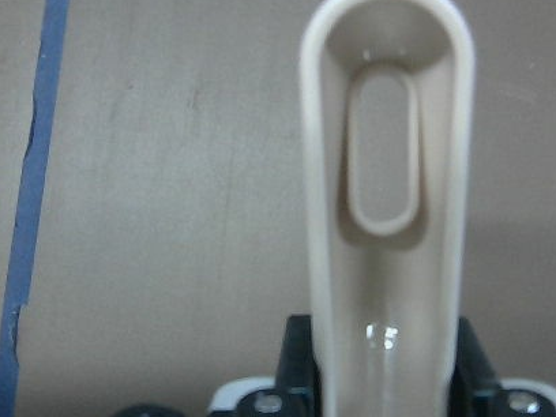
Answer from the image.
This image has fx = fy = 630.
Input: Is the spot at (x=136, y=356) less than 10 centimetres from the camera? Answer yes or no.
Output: no
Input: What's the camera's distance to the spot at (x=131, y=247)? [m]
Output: The estimated depth of the spot at (x=131, y=247) from the camera is 0.251 metres.
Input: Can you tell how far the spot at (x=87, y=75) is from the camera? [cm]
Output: In camera coordinates, the spot at (x=87, y=75) has a depth of 26.9 centimetres.
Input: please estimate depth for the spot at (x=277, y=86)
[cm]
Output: Seen from the camera, the spot at (x=277, y=86) lies at a depth of 25.2 centimetres.
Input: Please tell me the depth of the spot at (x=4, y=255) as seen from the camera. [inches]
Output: The spot at (x=4, y=255) is at a depth of 10.3 inches.
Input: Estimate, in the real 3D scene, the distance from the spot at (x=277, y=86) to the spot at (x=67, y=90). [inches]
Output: The segment joining the spot at (x=277, y=86) and the spot at (x=67, y=90) has a length of 3.5 inches.
